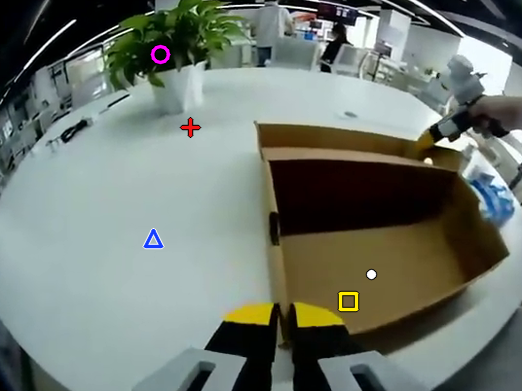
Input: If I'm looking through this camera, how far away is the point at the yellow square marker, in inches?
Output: About 6.6 in.
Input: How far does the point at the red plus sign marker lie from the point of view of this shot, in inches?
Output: About 17.0 in.
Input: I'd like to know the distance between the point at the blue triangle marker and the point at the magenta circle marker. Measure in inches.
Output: About 16.0 in.
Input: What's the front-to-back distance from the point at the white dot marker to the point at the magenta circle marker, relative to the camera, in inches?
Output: About 6.4 in.
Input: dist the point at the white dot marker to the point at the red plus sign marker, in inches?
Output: About 17.3 in.
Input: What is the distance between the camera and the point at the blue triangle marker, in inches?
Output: About 9.3 in.
